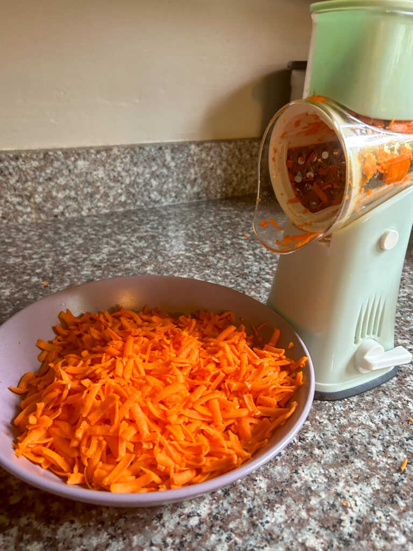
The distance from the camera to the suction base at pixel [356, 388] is 19.2 inches.
